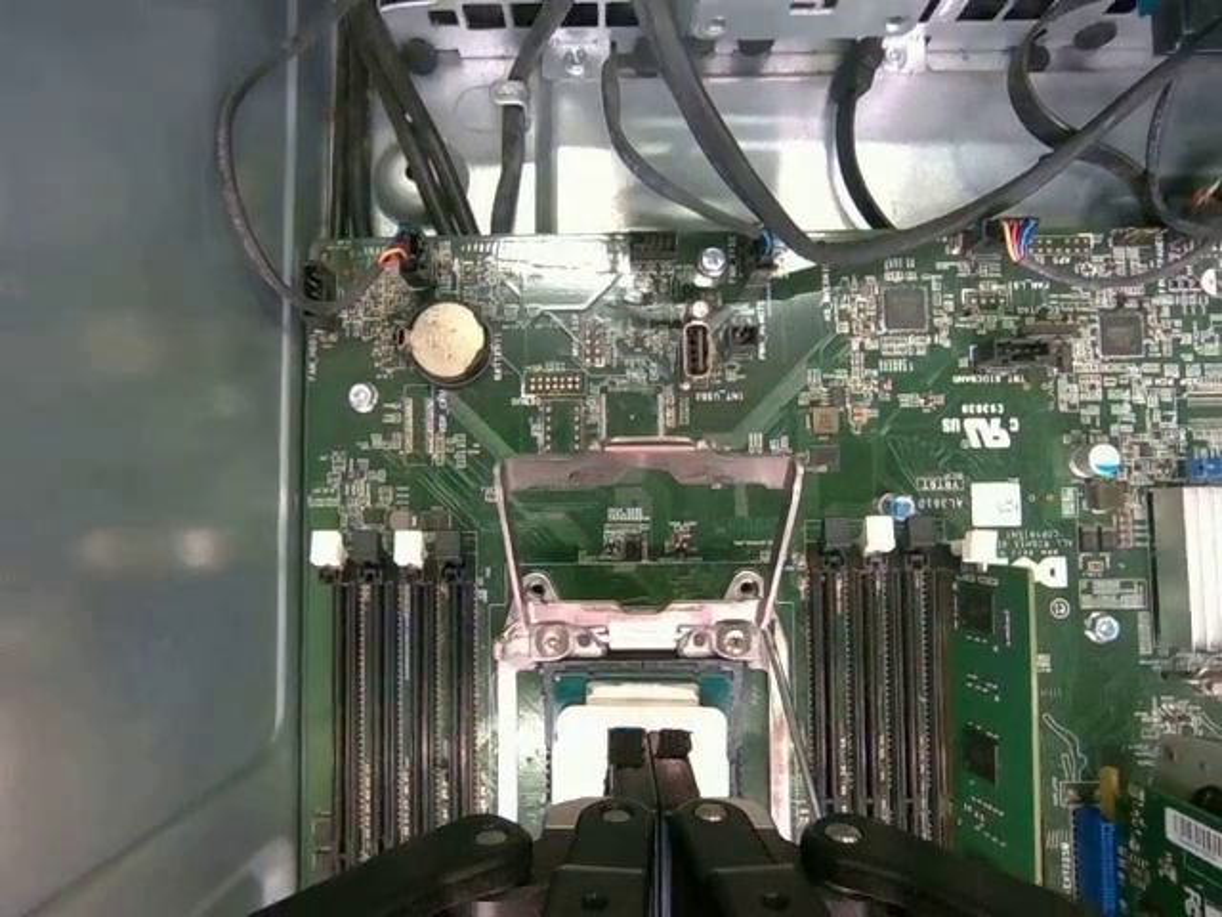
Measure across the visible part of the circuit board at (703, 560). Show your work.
Physical span: about 21.6 cm
Edge pixels: (310, 555), (1150, 567)
Apparent span = sqrt((1150 - 310)^2 + (567 - 555)^2) = 840 px
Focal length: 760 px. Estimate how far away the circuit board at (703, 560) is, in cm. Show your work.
Distance = focal length * physical span / apparent span = 760 * 21.6 / 840 = 19.5 cm
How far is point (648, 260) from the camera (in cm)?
20.5
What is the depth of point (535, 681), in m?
0.20
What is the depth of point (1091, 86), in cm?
22.1
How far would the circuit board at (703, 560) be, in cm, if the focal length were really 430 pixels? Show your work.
Distance = focal length * physical span / apparent span = 430 * 21.6 / 840 = 11.1 cm
